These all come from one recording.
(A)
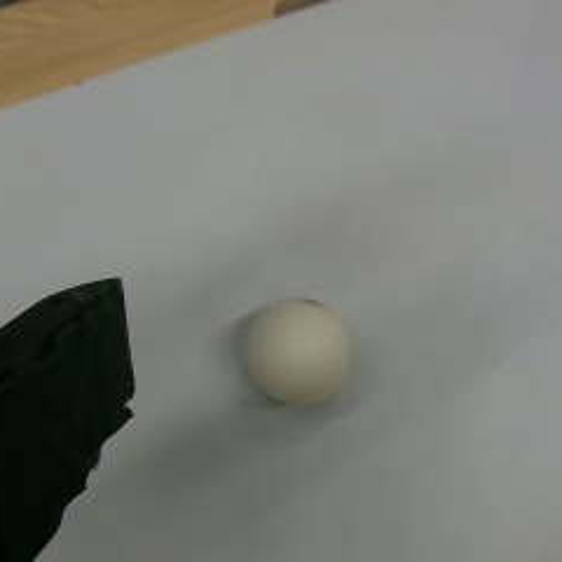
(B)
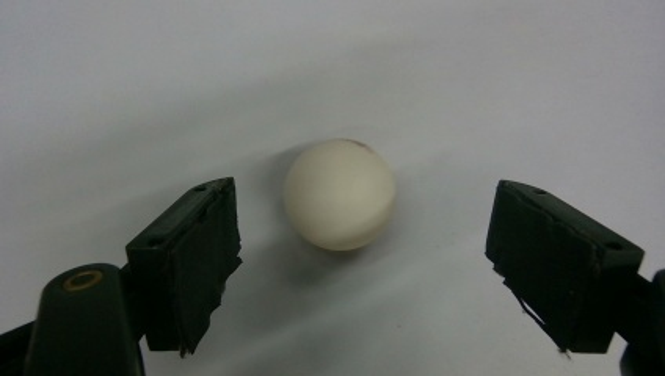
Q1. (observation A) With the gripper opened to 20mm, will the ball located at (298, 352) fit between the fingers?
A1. No

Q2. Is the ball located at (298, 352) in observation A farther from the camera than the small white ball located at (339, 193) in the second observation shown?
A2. Yes

